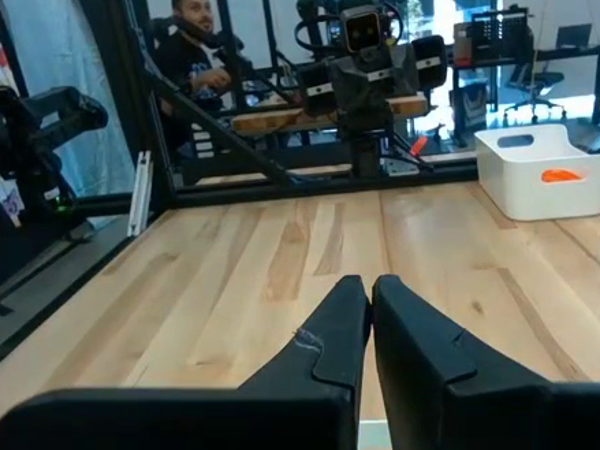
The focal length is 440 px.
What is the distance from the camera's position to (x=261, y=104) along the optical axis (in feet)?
6.907

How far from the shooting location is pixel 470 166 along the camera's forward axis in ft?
2.401

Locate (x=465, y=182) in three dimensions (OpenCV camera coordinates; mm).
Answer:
(275, -70, 718)

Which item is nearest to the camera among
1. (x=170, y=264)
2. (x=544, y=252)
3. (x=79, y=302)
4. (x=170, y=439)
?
(x=170, y=439)

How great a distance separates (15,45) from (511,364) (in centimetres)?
406.8

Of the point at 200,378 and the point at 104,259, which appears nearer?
the point at 200,378

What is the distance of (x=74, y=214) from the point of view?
848 millimetres

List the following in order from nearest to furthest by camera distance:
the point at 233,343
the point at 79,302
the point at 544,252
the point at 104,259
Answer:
the point at 233,343 < the point at 544,252 < the point at 79,302 < the point at 104,259

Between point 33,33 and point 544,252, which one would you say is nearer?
point 544,252

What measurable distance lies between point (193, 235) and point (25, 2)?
3.613 m

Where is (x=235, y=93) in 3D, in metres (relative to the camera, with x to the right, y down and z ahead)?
(-0.306, -0.635, 2.173)

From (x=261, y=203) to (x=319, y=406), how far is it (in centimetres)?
73.7

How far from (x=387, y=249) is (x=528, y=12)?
4048mm

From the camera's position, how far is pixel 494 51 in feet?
11.998

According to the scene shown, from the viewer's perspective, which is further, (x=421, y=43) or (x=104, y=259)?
(x=104, y=259)

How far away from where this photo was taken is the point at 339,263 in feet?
1.697

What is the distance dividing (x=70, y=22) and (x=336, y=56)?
148.30 inches

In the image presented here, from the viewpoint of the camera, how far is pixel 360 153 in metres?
0.736

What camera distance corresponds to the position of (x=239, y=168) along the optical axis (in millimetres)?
985

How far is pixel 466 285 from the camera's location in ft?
1.417

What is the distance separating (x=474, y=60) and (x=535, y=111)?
85.4cm

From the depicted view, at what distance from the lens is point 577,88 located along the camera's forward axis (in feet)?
12.959

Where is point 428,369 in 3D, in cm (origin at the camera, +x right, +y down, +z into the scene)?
(1.9, 2.1, 6.4)
